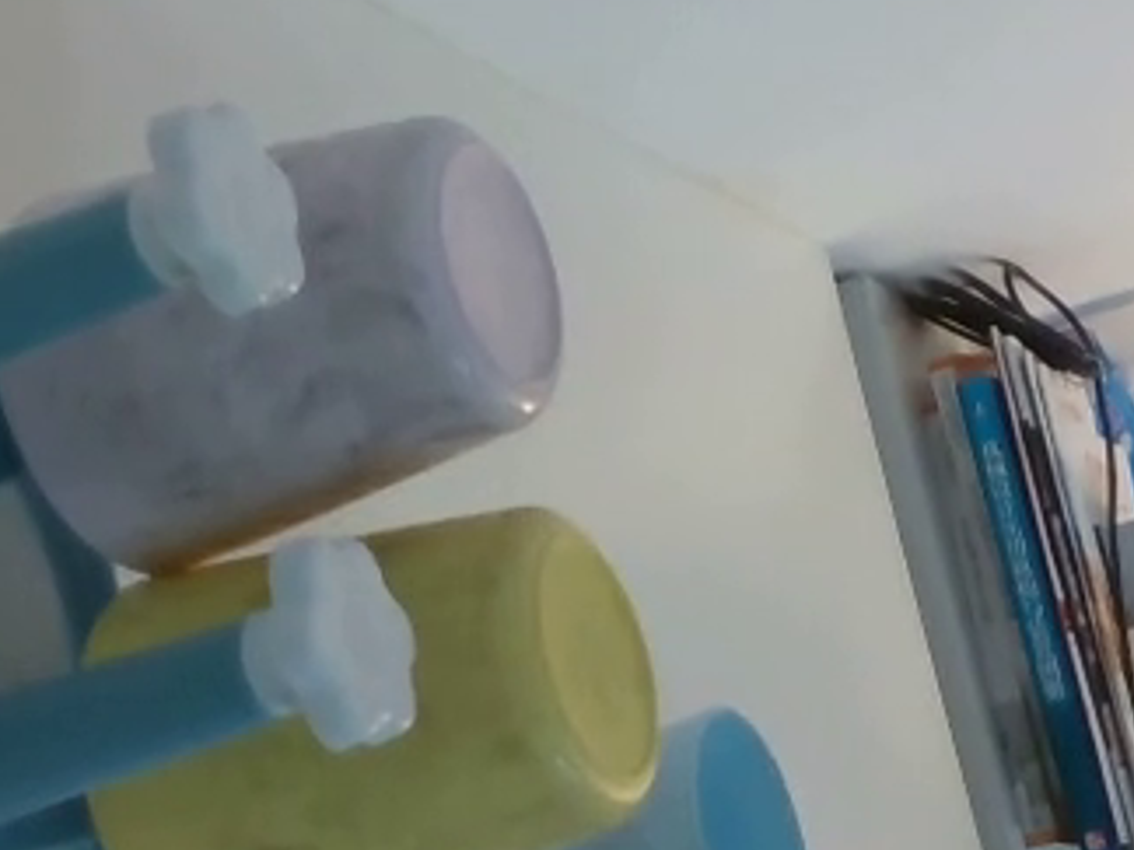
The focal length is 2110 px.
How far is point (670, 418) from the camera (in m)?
0.885
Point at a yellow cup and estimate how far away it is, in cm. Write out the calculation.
Location: (264, 844)
Edge pixels: (101, 842), (636, 624)
Apparent size = sqrt((636 - 101)^2 + (842 - 624)^2) = 578 px
True size ≈ 10.4 cm
Depth = focal length * true size / apparent size = 2110 * 10.4 / 578 = 38.0 cm
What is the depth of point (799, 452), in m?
1.032
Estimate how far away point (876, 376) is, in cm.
119.6
